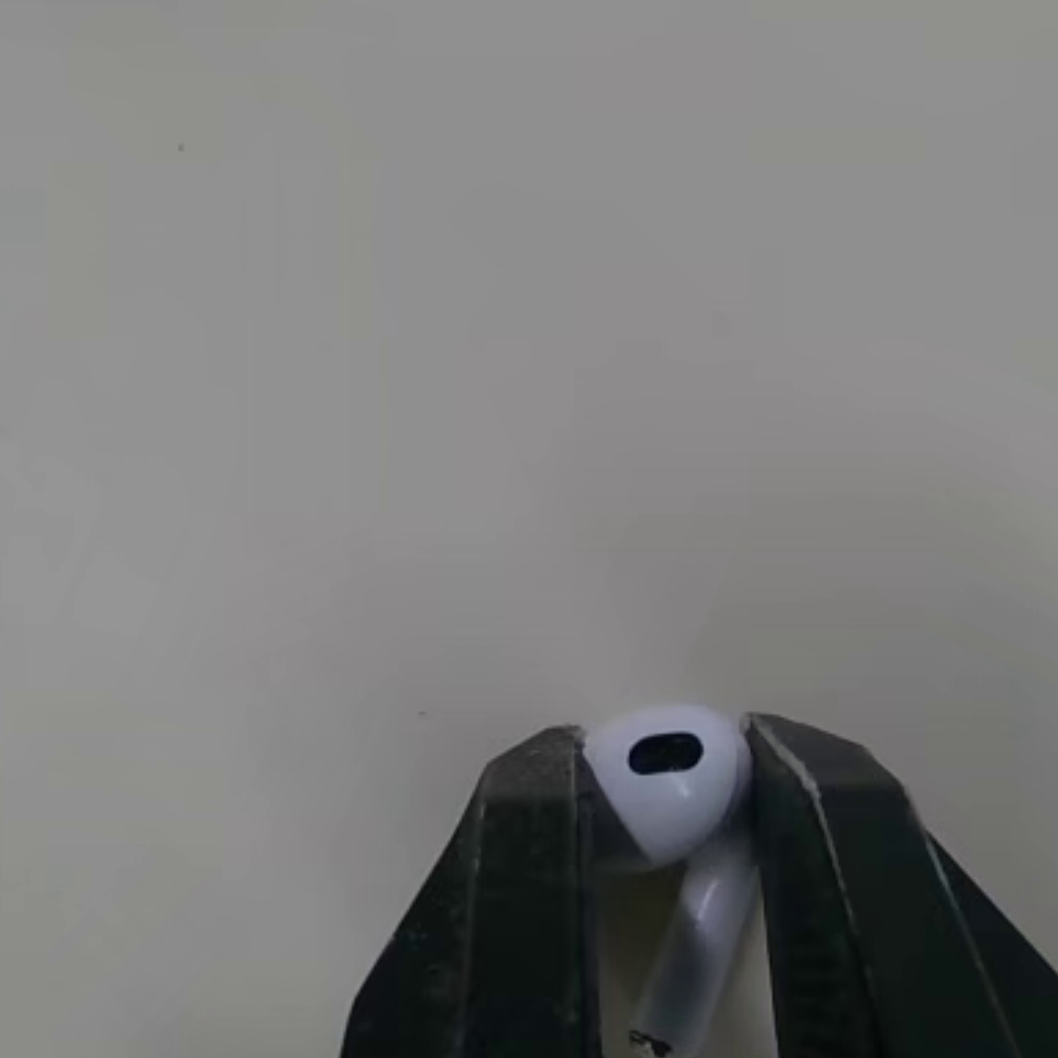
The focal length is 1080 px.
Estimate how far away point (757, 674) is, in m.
0.107
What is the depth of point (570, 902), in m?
0.068
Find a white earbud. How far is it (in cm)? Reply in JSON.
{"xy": [669, 762], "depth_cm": 9.5}
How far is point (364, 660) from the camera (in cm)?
10.8
